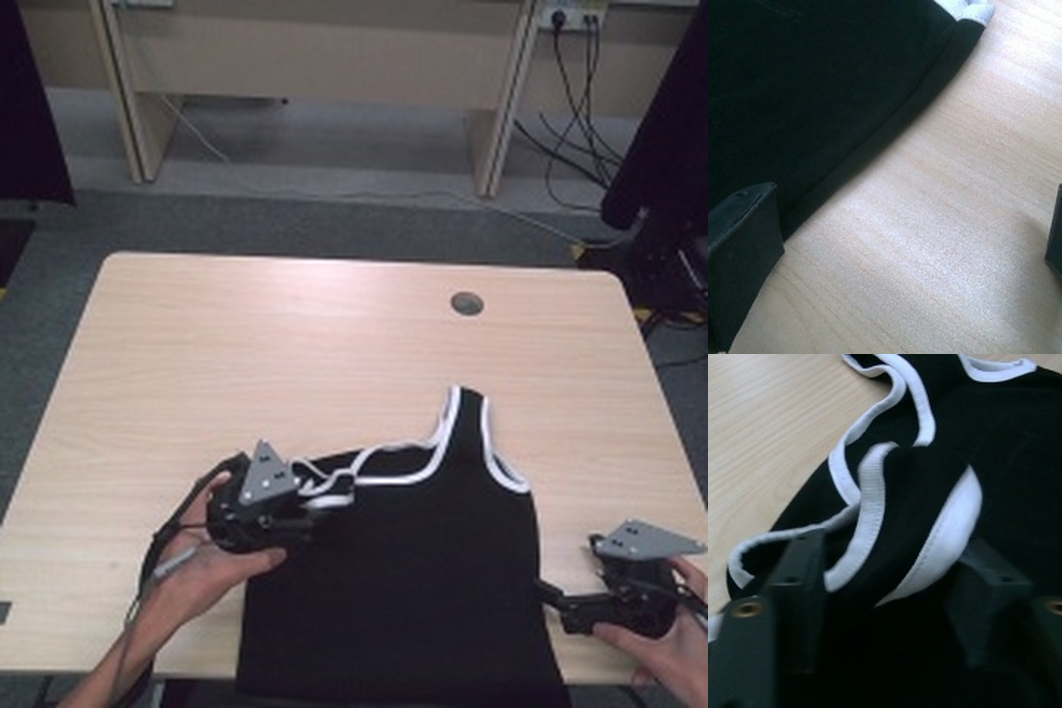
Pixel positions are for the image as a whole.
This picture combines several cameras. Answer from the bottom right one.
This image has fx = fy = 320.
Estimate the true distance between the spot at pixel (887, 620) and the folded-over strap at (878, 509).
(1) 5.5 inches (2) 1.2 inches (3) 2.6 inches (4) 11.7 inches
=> 3
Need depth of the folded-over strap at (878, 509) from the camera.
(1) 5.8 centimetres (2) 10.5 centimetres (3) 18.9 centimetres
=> 2
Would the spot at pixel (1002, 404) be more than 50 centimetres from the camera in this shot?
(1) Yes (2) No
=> 2
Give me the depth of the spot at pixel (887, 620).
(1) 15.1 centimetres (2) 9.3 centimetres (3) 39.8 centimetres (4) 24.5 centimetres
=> 1
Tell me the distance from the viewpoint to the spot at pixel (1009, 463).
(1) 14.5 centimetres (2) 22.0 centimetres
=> 2
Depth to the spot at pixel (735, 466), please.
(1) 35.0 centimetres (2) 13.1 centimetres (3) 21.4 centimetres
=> 3
